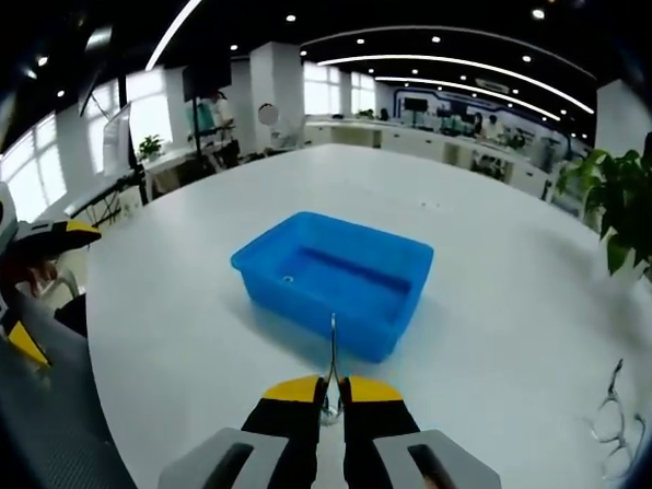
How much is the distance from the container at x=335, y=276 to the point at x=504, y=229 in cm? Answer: 38 cm.
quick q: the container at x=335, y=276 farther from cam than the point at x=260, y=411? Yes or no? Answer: Yes.
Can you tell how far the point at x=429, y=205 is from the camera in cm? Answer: 45 cm.
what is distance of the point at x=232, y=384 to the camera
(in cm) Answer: 15 cm.
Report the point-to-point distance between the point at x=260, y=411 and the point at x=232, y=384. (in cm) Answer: 12 cm.
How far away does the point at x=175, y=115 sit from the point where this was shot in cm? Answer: 306 cm.
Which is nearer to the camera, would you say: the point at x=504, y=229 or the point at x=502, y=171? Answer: The point at x=504, y=229.
